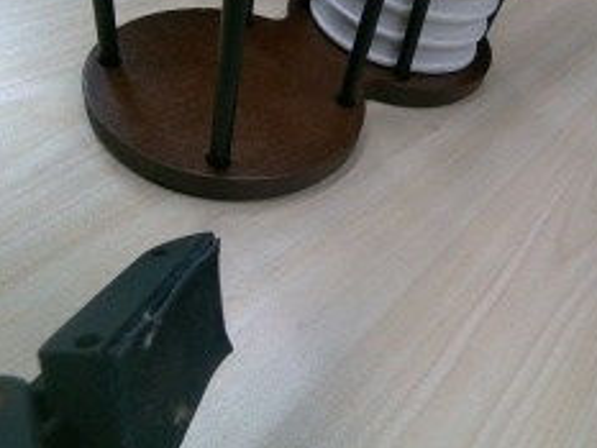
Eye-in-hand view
Prompt: What depth does the camera see pixel (359, 1) at in cm? Just the number.
Response: 23.8

Prompt: Measure how far pixel (265, 418) and pixel (359, 1) are from each other. In cm, please. Just the number.
Response: 17.4

Prompt: Estimate the camera's range to pixel (385, 52). In cm, please. Just the number.
Response: 24.7

Prompt: Please tell me the depth of pixel (34, 364) as seen from the camera. In cm, please. Just the number.
Response: 15.7

